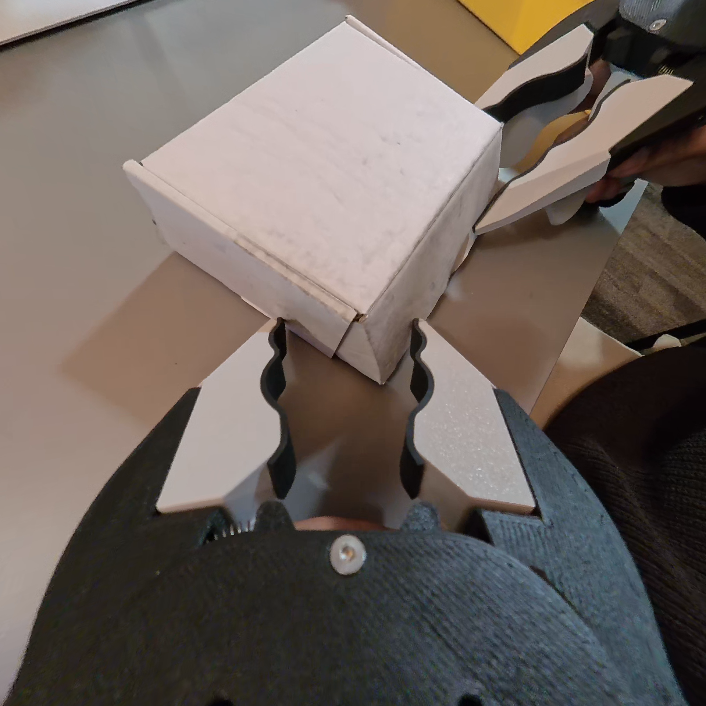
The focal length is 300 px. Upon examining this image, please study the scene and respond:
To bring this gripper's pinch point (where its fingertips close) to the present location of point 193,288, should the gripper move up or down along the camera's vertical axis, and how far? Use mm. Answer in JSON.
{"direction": "up", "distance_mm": 20}

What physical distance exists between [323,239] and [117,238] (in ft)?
0.395

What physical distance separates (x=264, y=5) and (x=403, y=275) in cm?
28.6

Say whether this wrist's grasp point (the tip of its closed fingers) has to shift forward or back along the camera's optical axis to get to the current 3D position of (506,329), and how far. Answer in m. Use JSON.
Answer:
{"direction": "forward", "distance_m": 0.040}

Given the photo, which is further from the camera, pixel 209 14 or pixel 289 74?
pixel 209 14

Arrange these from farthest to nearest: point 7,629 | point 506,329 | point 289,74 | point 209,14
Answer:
point 209,14
point 506,329
point 289,74
point 7,629

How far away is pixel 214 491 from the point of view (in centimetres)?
6.4

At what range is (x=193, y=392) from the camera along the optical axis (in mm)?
90

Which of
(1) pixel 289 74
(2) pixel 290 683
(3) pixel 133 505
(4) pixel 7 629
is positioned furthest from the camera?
(1) pixel 289 74

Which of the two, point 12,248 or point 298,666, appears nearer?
point 298,666

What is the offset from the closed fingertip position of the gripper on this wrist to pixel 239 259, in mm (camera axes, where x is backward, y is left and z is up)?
(32, 47, 24)

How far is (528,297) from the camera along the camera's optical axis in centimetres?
20.4

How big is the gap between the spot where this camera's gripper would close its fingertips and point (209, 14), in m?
0.268

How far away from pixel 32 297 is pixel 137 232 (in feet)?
0.184

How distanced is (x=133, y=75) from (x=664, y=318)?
1.846 metres

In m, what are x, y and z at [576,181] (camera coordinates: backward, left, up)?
(-0.154, -0.116, 0.089)

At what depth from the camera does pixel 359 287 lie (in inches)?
4.44

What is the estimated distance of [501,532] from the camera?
5.7cm

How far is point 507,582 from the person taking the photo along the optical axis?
47mm

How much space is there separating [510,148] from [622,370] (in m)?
0.209

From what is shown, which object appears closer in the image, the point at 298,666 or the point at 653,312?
the point at 298,666

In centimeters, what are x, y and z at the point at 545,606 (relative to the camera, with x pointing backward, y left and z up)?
(-4.5, -2.9, -3.8)

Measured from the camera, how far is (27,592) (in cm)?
10.9

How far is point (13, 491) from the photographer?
0.117 meters

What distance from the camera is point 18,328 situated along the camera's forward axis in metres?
0.134

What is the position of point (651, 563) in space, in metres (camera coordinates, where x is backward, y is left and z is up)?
(-0.164, -0.166, -0.117)

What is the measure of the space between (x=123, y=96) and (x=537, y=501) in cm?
28.8
